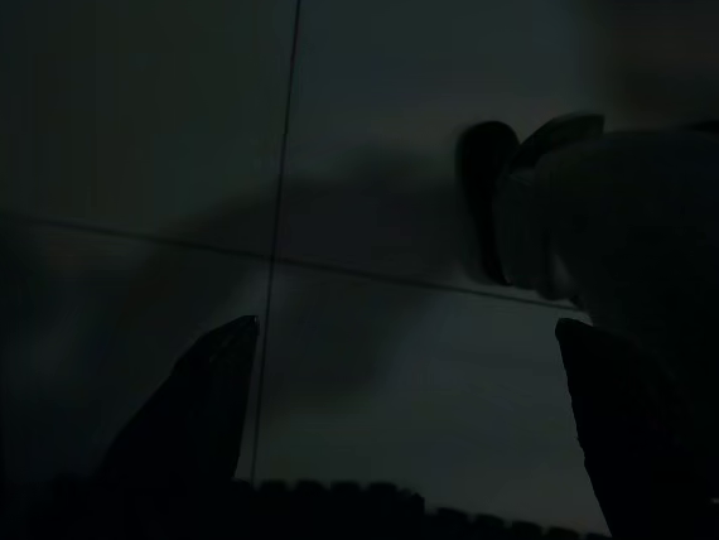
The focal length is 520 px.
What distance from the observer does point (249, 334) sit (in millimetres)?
107

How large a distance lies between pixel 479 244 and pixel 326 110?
219 millimetres

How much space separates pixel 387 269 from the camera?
0.582 meters

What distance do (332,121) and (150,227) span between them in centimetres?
23.5

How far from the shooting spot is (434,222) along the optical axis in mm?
564

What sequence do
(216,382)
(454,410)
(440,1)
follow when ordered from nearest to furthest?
1. (216,382)
2. (440,1)
3. (454,410)

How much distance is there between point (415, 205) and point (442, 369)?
0.200 meters

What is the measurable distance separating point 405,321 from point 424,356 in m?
0.051

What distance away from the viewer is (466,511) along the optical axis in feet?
2.212

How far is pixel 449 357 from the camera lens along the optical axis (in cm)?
60.8

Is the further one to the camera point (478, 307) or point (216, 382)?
point (478, 307)

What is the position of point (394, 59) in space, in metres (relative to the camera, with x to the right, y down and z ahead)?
(0.035, -0.212, 0.519)

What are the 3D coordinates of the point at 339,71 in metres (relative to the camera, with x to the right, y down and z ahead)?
(-0.020, -0.202, 0.526)

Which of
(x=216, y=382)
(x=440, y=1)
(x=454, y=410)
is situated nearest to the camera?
(x=216, y=382)

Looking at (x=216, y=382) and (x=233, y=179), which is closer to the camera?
(x=216, y=382)

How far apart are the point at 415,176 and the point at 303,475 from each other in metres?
0.410

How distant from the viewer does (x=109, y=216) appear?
581mm

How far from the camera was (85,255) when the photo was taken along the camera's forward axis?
1.973 ft

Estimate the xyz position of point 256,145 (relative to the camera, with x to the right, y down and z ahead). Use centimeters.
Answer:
(-10.8, -13.1, 54.8)

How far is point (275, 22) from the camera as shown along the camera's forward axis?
0.516 metres

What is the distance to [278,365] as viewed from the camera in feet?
2.042

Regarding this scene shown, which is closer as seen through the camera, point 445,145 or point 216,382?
point 216,382

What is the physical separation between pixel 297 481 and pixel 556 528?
354 mm
